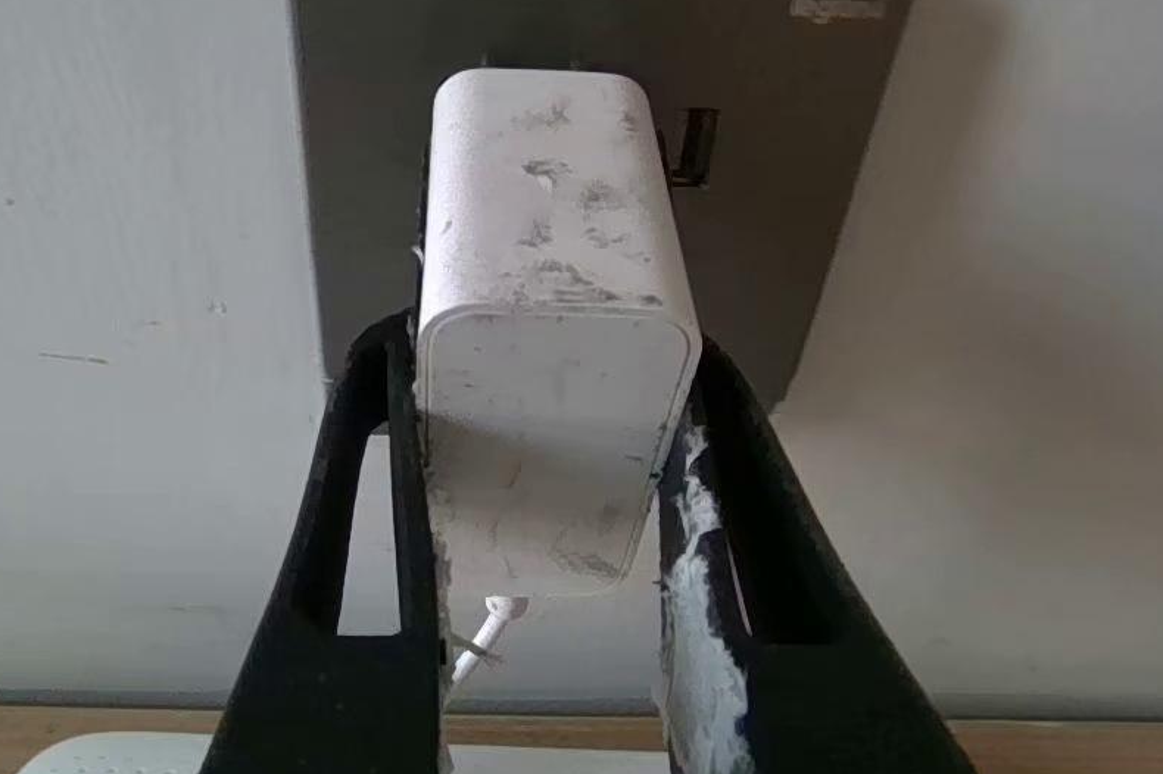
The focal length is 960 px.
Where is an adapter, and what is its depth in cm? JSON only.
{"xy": [554, 292], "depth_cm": 10.3}
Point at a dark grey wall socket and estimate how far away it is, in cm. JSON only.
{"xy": [803, 172], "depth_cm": 16.1}
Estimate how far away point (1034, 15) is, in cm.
15.6
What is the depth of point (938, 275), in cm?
18.7
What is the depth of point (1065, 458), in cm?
21.8
